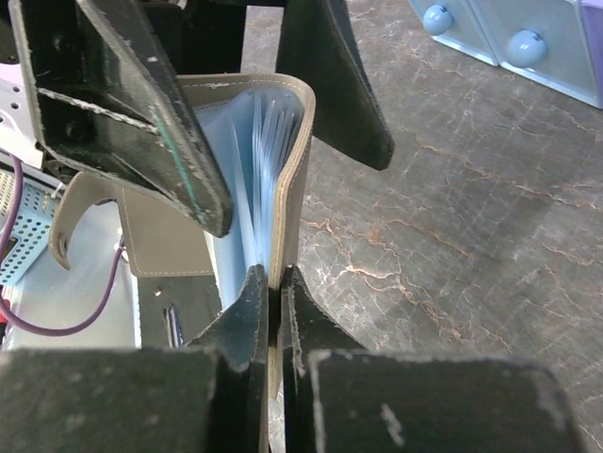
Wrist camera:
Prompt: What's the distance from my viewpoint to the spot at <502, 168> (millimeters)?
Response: Roughly 243 millimeters from the viewpoint.

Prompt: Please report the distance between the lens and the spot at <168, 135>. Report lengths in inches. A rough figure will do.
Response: Roughly 5 inches.

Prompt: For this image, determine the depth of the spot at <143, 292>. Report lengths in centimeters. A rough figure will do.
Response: The camera is 44 centimeters from the spot at <143, 292>.

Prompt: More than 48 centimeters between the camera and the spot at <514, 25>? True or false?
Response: False

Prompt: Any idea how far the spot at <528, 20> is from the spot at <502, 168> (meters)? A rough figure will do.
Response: ~0.08 meters

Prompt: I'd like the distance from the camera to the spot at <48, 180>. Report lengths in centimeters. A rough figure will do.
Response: Roughly 73 centimeters from the viewpoint.

